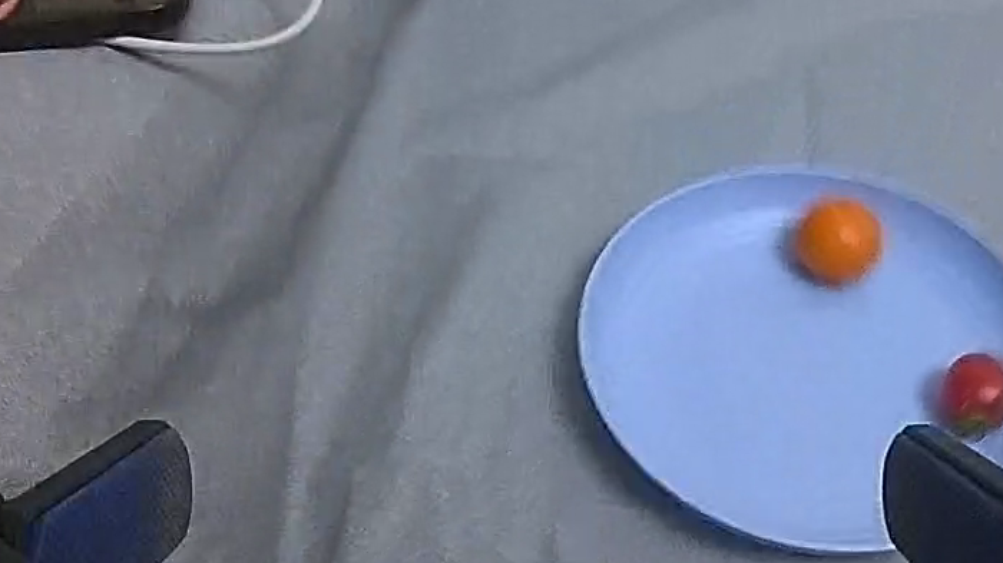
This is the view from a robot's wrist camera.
A horizontal line sweeps down the photo from the top edge. Which of the red tomato @ <976, 391> or the orange @ <841, 235> does it touch first? The orange.
In a per-half count of items, which half's total, right or left, does the orange @ <841, 235> not add to? Left.
